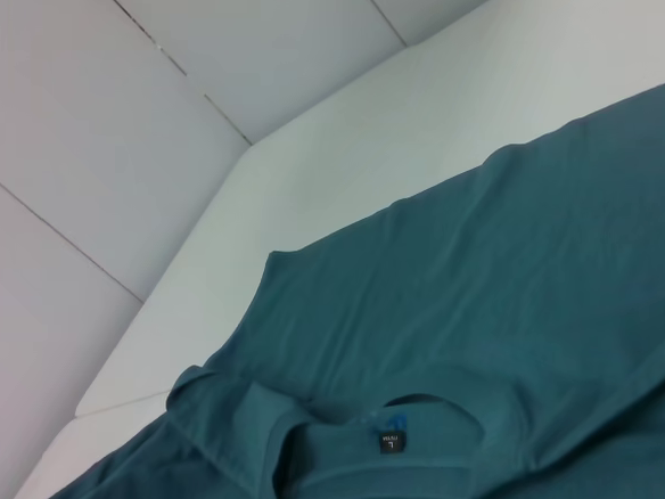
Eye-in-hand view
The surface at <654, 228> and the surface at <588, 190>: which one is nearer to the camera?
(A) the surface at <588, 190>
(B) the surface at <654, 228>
B
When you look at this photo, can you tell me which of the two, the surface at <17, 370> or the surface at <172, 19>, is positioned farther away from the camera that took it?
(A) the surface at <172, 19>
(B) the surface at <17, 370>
A
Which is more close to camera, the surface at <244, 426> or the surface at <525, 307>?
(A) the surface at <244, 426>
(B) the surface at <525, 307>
B
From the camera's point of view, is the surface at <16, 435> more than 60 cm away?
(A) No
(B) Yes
B
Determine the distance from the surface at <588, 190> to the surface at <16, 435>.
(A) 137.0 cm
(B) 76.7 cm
B
